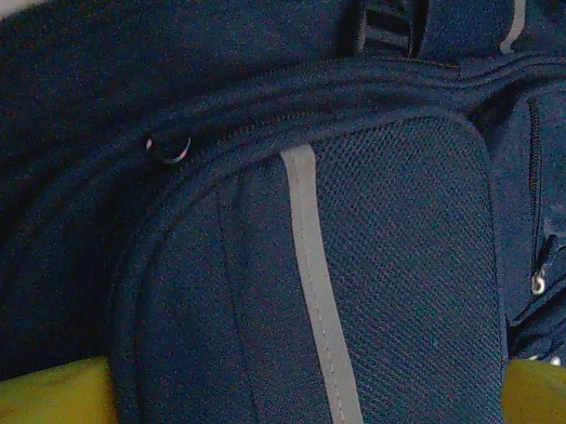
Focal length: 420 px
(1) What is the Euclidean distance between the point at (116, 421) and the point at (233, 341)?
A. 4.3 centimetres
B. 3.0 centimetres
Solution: B. 3.0 centimetres
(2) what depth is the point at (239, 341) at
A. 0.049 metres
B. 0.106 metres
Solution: B. 0.106 metres
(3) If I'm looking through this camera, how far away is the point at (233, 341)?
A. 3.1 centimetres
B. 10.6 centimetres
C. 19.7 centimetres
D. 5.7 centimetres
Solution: B. 10.6 centimetres
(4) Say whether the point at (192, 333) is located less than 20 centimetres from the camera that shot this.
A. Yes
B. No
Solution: A. Yes
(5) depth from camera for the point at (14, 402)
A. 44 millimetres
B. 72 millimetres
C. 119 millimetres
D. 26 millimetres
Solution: B. 72 millimetres
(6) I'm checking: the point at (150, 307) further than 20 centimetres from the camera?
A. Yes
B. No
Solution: B. No
